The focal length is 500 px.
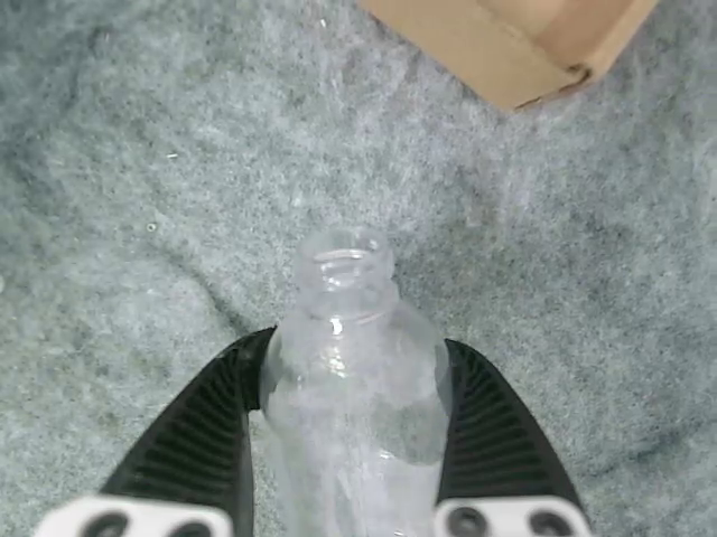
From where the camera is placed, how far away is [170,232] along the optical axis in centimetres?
16.4

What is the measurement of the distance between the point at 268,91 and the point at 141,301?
0.262 feet

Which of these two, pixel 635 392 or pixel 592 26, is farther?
pixel 635 392

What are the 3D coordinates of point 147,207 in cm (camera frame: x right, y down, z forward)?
(-7.1, -2.0, 16.2)

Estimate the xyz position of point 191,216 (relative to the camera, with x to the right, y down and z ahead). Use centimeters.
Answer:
(-5.8, -1.7, 16.4)

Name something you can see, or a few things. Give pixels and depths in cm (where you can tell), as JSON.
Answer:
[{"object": "cardboard box", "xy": [505, 45], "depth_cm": 11.7}, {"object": "clear bottle", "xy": [348, 391]}]

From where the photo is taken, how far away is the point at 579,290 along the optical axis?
0.575ft

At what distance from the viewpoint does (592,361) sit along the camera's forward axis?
180 millimetres

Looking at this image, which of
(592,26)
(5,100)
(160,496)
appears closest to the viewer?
(160,496)

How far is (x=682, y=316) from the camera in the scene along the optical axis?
17.8cm

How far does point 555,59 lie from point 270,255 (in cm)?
10.1

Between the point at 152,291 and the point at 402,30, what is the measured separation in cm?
11.4

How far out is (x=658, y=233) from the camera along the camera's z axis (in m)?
0.172

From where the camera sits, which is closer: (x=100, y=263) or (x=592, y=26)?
(x=592, y=26)

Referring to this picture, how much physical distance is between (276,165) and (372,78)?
0.133ft

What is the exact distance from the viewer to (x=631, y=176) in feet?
0.553

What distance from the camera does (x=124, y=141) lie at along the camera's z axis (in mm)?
159

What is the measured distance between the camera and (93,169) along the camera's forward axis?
16.0cm
